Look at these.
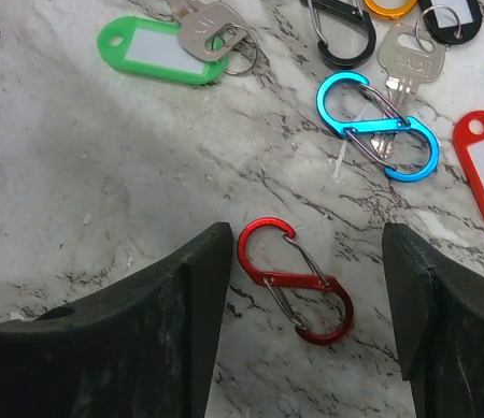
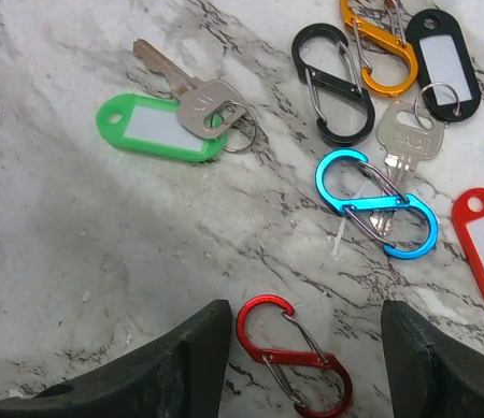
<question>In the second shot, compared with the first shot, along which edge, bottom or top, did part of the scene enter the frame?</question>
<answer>Top</answer>
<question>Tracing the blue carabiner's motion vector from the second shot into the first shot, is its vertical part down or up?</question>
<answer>Up</answer>
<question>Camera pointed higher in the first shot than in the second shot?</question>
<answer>No</answer>
